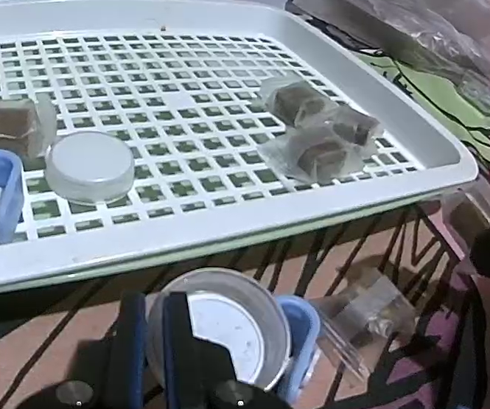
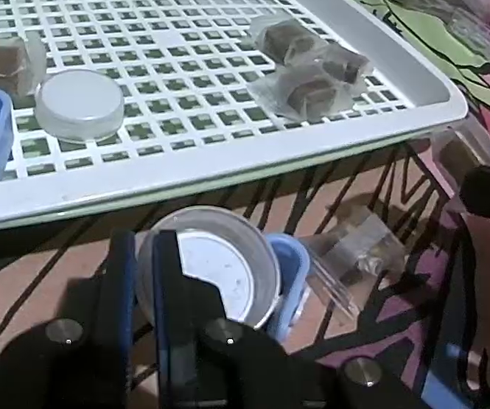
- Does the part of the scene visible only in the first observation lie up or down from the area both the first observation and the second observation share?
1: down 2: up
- 2
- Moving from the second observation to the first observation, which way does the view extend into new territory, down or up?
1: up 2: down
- 1
